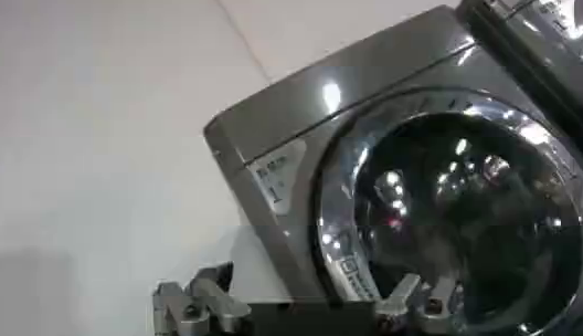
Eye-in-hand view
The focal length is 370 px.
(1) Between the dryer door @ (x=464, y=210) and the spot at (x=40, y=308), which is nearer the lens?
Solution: the dryer door @ (x=464, y=210)
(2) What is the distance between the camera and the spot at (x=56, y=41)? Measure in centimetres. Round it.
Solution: 169 cm
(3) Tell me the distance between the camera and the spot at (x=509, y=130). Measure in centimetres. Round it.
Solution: 73 cm
